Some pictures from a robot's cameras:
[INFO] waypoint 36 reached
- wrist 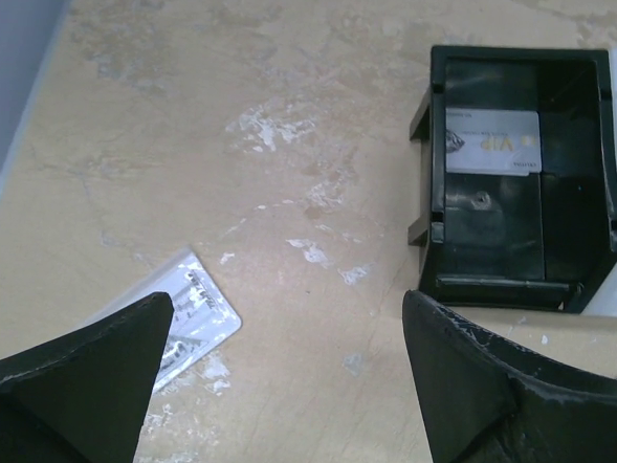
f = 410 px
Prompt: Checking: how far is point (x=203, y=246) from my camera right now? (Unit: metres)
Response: 0.345

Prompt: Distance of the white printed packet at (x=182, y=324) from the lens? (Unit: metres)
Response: 0.328

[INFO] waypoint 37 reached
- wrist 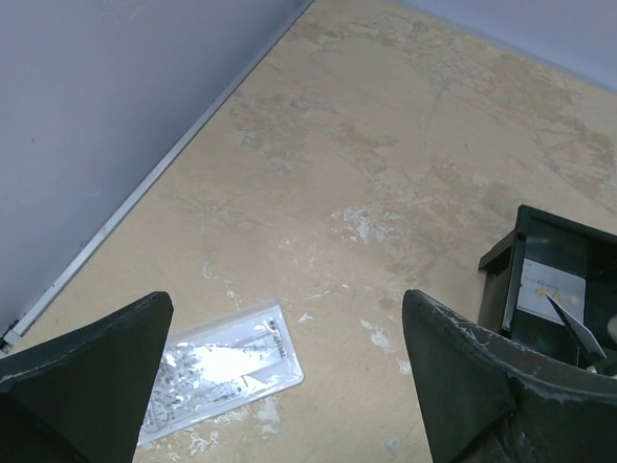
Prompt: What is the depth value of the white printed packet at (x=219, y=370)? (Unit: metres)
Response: 0.366

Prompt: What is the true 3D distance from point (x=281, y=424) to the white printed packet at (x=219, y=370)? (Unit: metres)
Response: 0.072

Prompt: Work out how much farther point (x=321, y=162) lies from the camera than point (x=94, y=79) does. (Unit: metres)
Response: 0.103

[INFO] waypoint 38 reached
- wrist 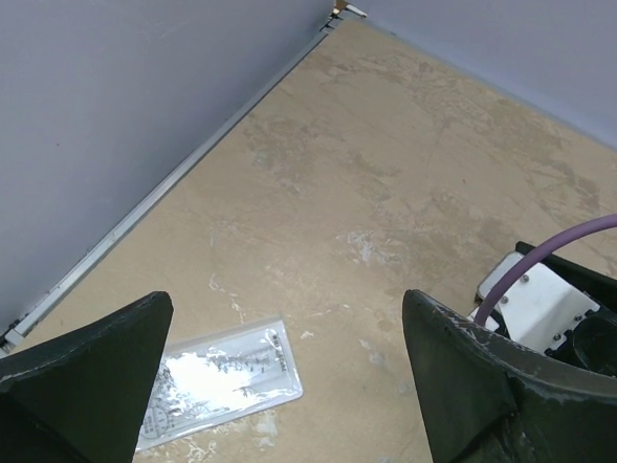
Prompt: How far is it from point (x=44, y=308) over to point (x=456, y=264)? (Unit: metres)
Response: 0.435

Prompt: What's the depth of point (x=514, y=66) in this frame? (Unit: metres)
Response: 0.603

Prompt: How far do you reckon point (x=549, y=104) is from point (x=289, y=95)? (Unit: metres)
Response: 0.392

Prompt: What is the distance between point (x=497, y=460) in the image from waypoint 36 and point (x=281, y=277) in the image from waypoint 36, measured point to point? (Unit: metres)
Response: 0.267

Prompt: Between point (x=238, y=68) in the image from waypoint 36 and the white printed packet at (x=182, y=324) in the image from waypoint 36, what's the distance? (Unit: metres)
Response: 0.232

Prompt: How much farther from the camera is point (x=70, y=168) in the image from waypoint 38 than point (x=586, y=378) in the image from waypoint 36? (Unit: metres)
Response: 0.305

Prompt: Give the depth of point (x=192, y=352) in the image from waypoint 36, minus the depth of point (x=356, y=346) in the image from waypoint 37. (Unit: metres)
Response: -0.057

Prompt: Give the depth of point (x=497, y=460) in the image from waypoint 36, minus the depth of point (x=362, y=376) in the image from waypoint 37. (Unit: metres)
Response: -0.296

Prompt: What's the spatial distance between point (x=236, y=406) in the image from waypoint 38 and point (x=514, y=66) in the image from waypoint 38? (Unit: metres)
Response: 0.599

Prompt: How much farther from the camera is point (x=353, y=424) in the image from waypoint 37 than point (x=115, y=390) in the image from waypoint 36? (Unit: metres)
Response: 0.253

